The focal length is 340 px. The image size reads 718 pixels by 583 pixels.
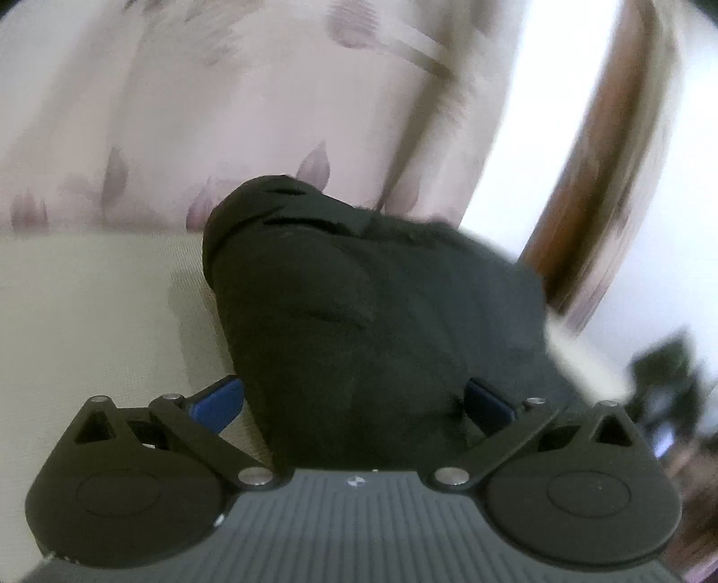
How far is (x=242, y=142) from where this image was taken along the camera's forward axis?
0.38 metres

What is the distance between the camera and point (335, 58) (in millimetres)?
370

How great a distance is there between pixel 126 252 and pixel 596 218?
5.094 ft

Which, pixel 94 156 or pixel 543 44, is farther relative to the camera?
pixel 543 44

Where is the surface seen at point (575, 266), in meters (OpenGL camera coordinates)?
(0.945, 0.146, -1.222)

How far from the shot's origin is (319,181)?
1.602 feet

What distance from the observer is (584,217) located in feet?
3.70

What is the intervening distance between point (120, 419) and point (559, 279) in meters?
1.56

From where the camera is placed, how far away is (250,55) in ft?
0.99

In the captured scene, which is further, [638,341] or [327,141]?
[638,341]

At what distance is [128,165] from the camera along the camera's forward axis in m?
0.30

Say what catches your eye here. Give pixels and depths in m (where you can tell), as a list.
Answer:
- cream woven mattress (90, 314): 0.210 m
- bulky black garment (372, 314)

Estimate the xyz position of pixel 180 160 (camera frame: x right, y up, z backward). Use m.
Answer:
(-0.217, 0.171, -0.340)

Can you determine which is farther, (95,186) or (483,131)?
(483,131)

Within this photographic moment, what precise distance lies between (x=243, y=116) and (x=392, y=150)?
0.848 ft

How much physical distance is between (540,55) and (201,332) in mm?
859

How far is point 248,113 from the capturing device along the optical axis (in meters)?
0.36

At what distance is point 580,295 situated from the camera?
121.4 centimetres
